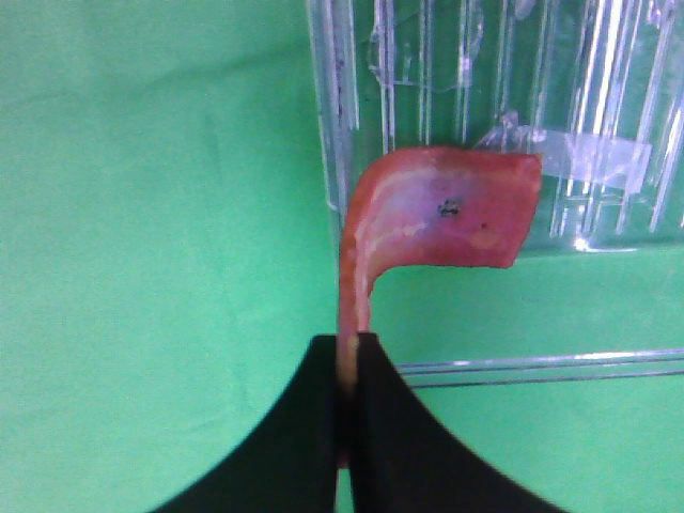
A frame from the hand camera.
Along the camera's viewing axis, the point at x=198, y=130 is 0.163 metres out.
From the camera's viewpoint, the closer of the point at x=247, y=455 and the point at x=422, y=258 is the point at x=247, y=455.
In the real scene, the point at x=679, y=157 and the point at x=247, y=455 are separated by 0.160 metres, point to point.
